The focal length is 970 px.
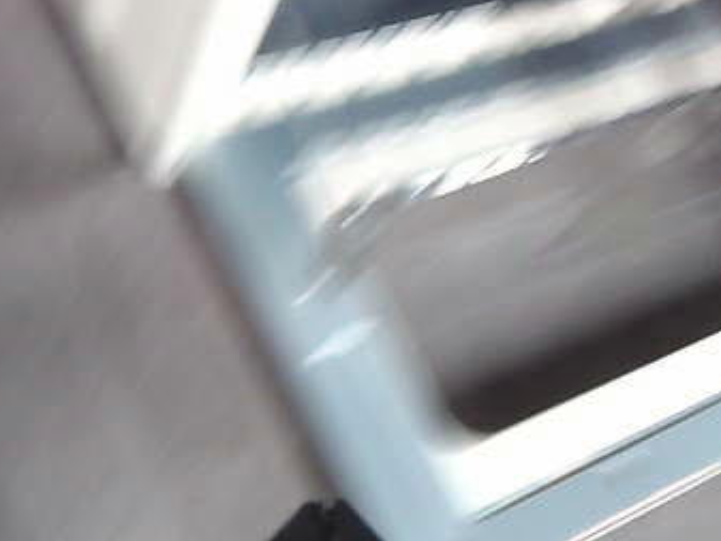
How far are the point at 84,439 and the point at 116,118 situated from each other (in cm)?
11.3

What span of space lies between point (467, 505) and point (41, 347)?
141mm

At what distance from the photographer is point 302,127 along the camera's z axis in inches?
12.70

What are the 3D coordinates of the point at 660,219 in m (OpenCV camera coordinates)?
(0.122, -0.021, 0.406)

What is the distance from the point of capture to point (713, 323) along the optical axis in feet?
1.296

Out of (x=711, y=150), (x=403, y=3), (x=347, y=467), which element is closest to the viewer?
(x=347, y=467)

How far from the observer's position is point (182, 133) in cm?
30.4

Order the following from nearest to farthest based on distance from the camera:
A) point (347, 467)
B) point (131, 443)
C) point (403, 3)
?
point (347, 467) → point (131, 443) → point (403, 3)

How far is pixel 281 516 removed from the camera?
309mm

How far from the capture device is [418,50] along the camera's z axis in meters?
0.349

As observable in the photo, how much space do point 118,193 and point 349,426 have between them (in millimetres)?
115

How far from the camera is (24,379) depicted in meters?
0.296

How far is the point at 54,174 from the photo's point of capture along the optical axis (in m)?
0.324

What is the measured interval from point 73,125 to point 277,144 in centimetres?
7.3

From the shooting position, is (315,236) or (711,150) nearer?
(315,236)

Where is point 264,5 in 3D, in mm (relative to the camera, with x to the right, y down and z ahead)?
(-24, -65, 245)

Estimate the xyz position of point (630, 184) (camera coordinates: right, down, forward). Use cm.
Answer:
(11.0, -3.5, 40.7)

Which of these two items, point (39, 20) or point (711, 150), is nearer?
point (39, 20)

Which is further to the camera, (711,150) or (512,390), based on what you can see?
(711,150)

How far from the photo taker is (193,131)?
305 mm

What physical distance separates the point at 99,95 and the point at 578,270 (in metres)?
0.191

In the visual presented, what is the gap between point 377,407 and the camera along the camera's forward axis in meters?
0.291

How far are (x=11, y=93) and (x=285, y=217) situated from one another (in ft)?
0.344
